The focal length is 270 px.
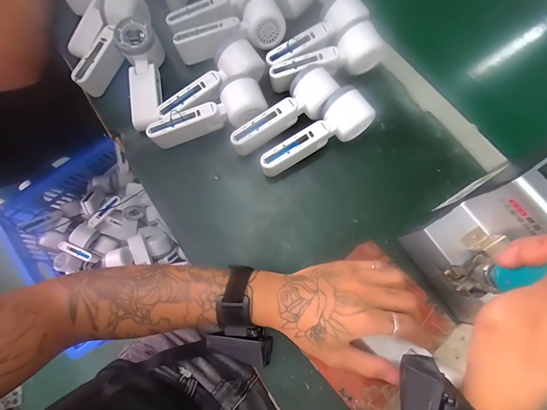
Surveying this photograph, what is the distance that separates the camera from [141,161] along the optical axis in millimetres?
393

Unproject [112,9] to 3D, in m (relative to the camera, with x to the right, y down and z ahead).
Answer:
(-0.233, -0.283, 0.396)

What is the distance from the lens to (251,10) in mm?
390

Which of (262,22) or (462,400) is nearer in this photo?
(462,400)

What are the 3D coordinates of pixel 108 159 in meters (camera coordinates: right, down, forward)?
(-0.459, -0.127, 0.762)

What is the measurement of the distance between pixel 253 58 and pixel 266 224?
0.239 m

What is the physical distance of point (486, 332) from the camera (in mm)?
194

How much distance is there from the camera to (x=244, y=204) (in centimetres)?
38.9

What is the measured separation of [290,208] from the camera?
37.7 cm

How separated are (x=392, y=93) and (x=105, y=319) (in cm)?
46.9

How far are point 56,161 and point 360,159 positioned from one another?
76.0cm

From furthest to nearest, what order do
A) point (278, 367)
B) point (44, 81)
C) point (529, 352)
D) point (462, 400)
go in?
point (44, 81) > point (278, 367) > point (462, 400) > point (529, 352)

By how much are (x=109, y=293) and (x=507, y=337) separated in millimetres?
342

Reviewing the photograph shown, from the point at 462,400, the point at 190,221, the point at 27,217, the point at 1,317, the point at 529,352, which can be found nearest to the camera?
the point at 529,352

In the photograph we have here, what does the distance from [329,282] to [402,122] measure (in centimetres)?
27.0

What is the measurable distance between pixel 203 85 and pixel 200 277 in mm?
256

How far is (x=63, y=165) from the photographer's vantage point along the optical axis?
2.317 ft

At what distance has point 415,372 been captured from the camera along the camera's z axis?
0.223m

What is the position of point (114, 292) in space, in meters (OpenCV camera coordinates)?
(-0.166, 0.092, 0.285)

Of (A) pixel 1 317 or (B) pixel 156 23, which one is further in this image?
(B) pixel 156 23

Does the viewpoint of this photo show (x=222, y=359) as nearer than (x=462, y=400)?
No

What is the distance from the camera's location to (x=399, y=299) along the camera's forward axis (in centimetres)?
26.2

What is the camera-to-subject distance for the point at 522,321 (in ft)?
0.565
